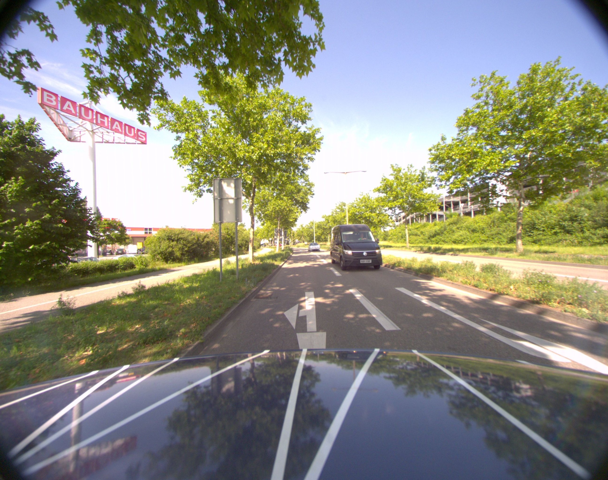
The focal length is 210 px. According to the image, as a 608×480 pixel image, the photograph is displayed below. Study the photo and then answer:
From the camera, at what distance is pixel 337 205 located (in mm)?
62054

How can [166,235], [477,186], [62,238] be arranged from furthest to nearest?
[477,186] > [166,235] > [62,238]

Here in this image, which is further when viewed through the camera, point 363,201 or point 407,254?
point 363,201

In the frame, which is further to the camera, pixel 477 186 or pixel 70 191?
pixel 477 186

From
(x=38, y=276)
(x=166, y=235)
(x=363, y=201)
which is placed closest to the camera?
(x=38, y=276)

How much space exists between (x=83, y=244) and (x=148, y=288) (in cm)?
388

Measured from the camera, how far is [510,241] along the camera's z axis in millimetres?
26222

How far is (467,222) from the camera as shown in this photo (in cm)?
3896

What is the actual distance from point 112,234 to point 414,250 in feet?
136

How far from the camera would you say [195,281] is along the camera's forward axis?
930 centimetres

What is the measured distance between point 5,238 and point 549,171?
25.4 meters

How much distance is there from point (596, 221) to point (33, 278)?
133ft

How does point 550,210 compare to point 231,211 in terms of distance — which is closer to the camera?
point 231,211

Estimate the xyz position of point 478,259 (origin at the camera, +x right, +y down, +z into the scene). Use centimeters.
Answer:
(1229, 122, 1515)

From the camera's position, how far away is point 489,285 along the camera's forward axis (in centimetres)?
586

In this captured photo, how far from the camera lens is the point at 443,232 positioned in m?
40.7

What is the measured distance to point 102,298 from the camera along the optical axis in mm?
7162

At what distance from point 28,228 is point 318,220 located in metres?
70.6

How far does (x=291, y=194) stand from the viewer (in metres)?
28.2

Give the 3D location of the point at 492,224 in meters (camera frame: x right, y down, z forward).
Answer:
(28.45, -2.73, 32.53)

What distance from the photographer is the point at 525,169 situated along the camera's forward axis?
1409 cm

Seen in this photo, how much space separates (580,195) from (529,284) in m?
35.0

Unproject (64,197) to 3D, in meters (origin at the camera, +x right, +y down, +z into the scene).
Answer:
(-10.02, -1.87, 8.89)
